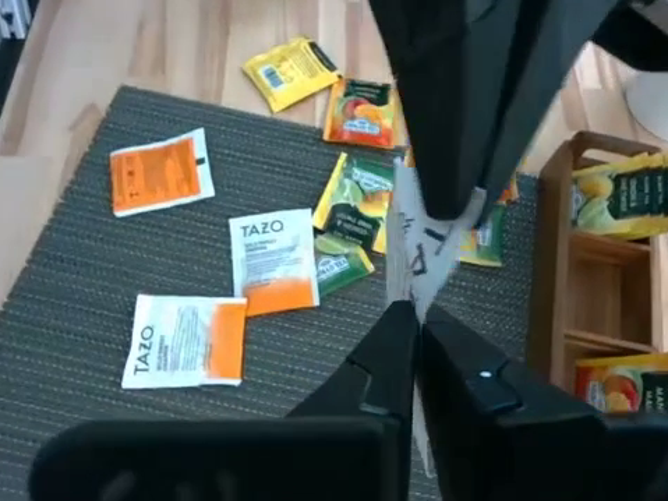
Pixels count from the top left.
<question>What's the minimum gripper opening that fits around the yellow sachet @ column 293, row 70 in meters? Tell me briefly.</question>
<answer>About 0.073 m.</answer>
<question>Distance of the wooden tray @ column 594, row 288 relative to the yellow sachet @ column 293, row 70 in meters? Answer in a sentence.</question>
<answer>The distance is about 0.330 m.</answer>
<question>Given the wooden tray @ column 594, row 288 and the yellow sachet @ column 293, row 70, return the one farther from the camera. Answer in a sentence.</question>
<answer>The yellow sachet is further.</answer>
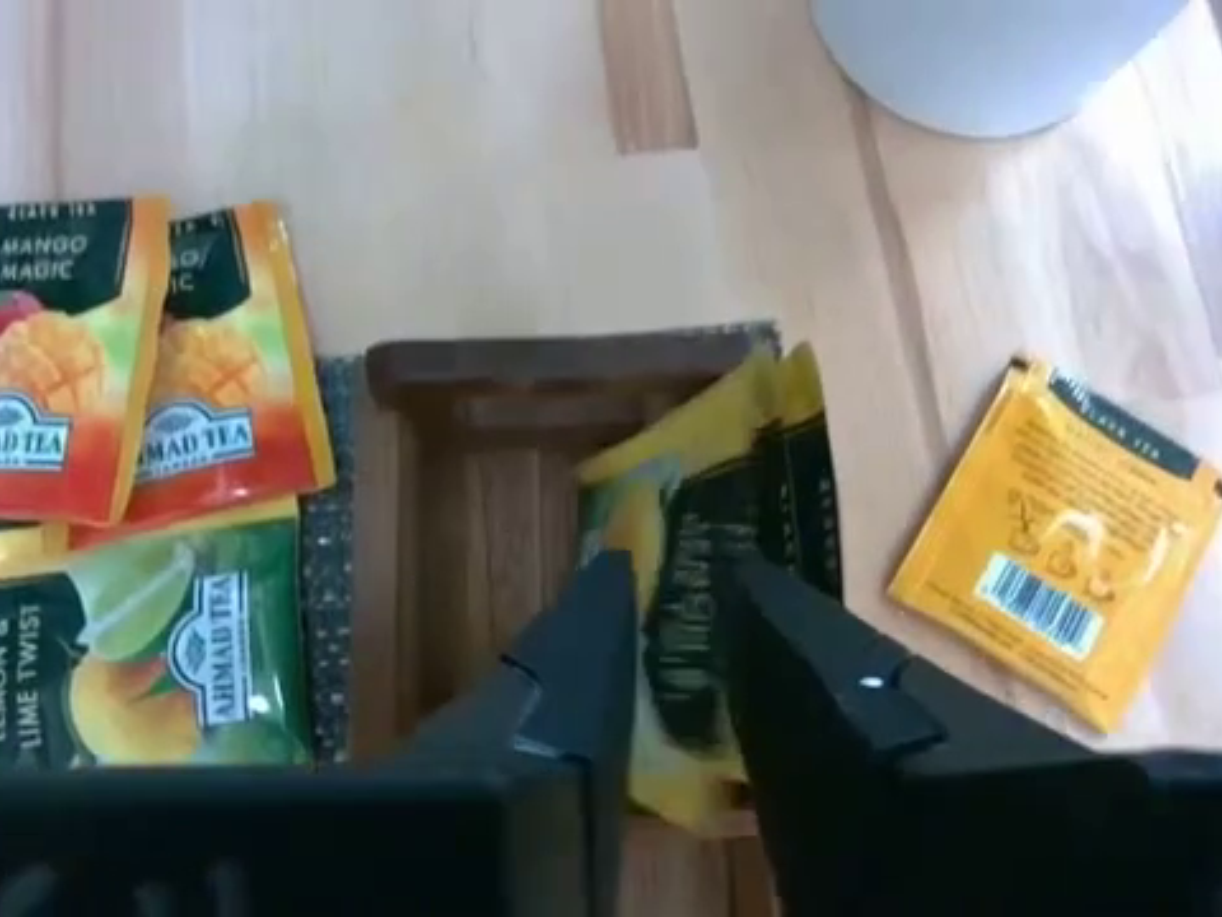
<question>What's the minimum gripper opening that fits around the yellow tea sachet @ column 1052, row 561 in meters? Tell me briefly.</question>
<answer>About 0.064 m.</answer>
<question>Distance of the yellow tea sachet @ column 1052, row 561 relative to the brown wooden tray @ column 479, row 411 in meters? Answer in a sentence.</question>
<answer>The distance is about 0.143 m.</answer>
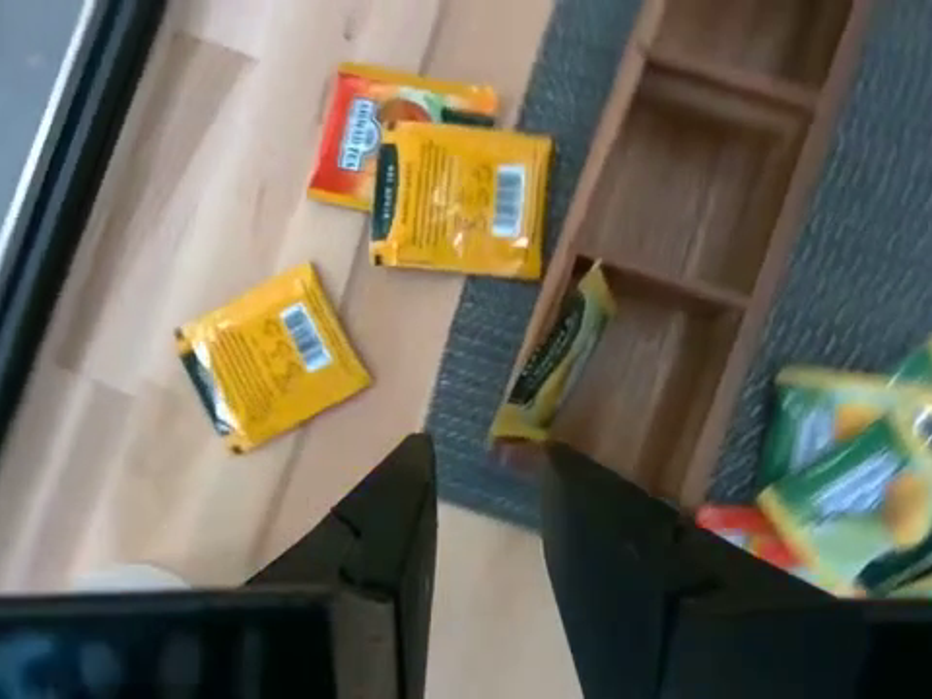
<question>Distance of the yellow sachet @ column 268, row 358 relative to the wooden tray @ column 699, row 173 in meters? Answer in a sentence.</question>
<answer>The distance is about 0.204 m.</answer>
